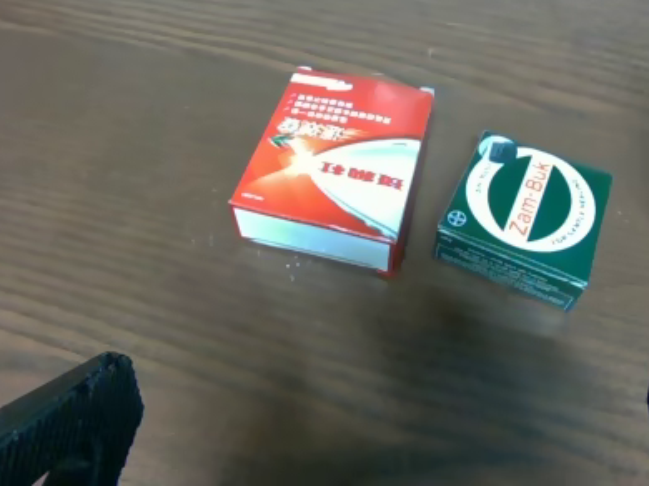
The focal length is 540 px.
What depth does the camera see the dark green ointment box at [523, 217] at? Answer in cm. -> Approx. 22.6 cm
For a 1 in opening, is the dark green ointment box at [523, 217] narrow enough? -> No
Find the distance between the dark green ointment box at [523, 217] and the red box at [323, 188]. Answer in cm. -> Approx. 8.4 cm
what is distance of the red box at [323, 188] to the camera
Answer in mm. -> Approx. 226 mm
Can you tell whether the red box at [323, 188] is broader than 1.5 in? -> Yes
